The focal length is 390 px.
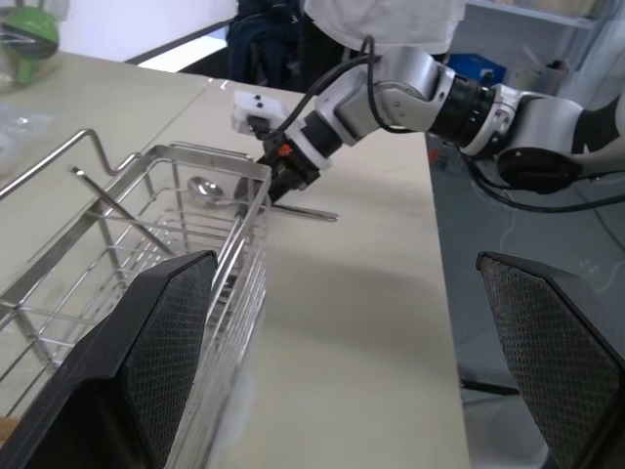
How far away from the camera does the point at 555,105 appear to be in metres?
0.324

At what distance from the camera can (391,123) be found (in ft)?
1.182

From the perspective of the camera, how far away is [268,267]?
0.377 m

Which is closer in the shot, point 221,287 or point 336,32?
point 221,287

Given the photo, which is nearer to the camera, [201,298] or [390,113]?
[201,298]

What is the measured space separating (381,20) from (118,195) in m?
0.891

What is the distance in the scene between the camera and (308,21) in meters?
0.971

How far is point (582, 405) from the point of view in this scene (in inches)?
2.52

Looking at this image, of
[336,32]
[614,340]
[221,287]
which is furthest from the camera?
[336,32]

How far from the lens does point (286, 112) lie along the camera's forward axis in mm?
390

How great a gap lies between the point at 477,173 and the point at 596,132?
0.104 meters

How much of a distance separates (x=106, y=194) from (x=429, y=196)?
1.310ft

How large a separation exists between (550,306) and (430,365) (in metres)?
0.267

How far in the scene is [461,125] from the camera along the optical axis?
0.339 metres

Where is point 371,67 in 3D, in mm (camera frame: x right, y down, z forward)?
(52, -146, 334)

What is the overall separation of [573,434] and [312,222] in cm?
37.7

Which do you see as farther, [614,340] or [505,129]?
[505,129]

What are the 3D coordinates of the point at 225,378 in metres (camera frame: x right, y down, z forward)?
(-0.064, 0.105, 0.281)

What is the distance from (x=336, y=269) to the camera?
0.387m

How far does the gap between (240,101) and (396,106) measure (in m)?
0.149

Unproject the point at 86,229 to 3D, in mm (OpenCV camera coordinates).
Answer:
(-134, -4, 226)

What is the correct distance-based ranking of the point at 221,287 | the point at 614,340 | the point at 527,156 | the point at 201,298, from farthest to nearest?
the point at 527,156, the point at 221,287, the point at 201,298, the point at 614,340

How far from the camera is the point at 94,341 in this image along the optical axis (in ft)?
0.203
